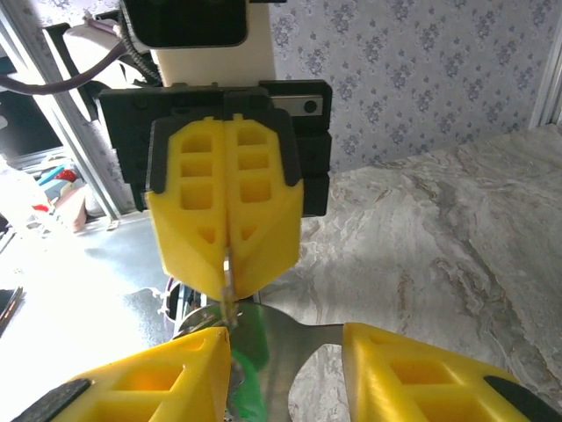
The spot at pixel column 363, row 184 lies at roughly 701 millimetres from the camera.
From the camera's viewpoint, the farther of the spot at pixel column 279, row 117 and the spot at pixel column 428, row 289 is the spot at pixel column 428, row 289.
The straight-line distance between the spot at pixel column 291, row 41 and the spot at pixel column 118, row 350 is 590 millimetres.
